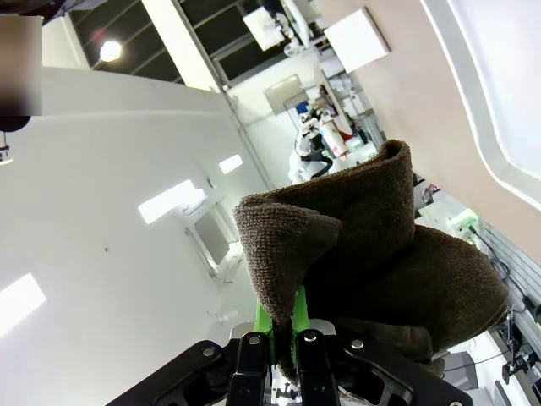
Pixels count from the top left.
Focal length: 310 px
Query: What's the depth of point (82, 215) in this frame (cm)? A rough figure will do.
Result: The camera is 184 centimetres from point (82, 215).
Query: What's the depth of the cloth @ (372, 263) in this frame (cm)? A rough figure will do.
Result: The camera is 14 centimetres from the cloth @ (372, 263).
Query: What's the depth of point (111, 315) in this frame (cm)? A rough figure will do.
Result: The camera is 173 centimetres from point (111, 315).
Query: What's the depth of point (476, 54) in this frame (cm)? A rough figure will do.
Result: The camera is 25 centimetres from point (476, 54).
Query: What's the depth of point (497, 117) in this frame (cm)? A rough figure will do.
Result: The camera is 27 centimetres from point (497, 117).
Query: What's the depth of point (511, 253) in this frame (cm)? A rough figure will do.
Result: The camera is 60 centimetres from point (511, 253).
